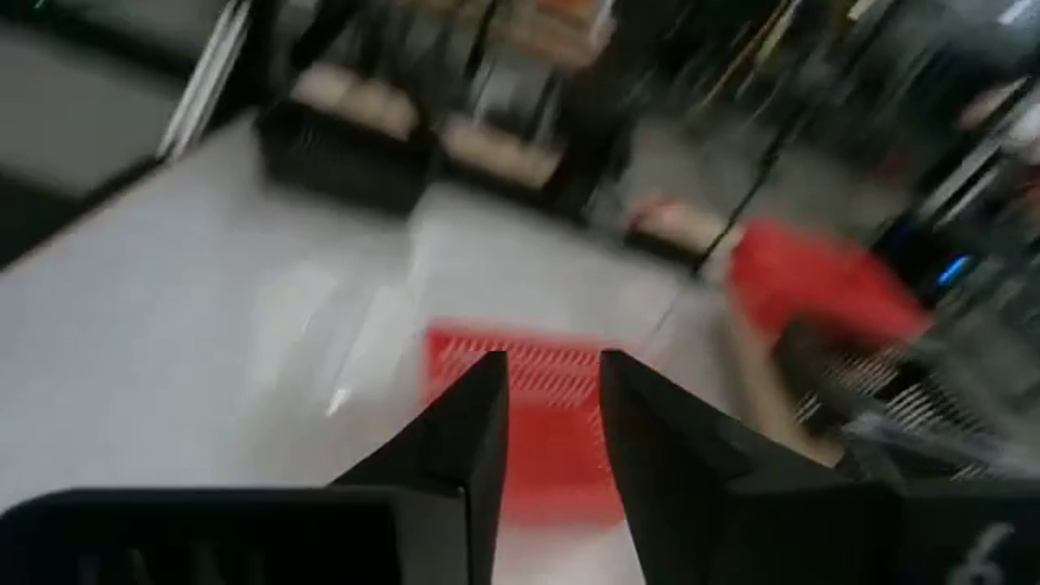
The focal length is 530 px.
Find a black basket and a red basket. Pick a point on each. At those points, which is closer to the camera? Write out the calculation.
Black basket: at (342, 169), depth ~ 44.4 cm
Red basket: at (558, 501), depth ~ 30.6 cm
Comparison: 30.6 < 44.4
Closer: red basket
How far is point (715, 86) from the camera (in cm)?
382.7
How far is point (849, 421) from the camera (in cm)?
34.4
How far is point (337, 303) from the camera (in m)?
0.383
